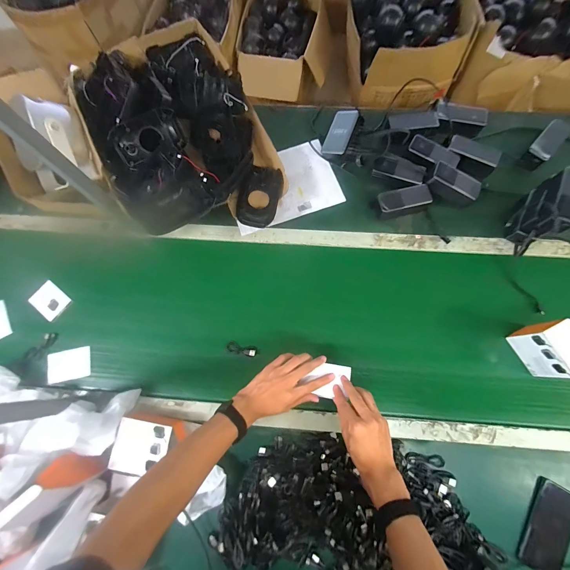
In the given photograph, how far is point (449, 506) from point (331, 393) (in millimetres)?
320

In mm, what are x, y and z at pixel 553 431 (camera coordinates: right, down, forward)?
(571, 312, 631)

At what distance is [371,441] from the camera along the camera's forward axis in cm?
46.8

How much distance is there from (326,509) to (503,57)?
72.96 inches

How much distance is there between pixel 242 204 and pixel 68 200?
1.369ft

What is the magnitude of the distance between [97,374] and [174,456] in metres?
0.420

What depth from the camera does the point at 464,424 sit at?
0.639m

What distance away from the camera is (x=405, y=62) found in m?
1.323

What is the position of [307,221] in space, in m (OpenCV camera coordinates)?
(0.060, -0.169, 0.784)

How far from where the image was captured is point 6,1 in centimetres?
120.2

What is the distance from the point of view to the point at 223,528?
57.7 cm

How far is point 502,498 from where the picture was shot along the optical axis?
2.072 ft

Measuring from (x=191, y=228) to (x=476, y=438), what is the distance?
2.676 feet

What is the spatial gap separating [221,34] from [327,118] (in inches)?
35.70

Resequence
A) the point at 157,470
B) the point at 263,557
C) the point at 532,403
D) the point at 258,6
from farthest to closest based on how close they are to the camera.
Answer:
the point at 258,6
the point at 532,403
the point at 263,557
the point at 157,470

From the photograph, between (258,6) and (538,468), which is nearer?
(538,468)

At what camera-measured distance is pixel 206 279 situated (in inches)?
31.14

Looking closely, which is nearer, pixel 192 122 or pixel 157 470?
pixel 157 470

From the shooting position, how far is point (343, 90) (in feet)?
5.740

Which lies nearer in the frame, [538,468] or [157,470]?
[157,470]

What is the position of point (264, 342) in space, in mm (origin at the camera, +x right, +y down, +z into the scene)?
(-58, 160, 832)

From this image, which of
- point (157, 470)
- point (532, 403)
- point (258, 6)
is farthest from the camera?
point (258, 6)

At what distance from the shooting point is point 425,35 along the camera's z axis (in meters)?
1.299
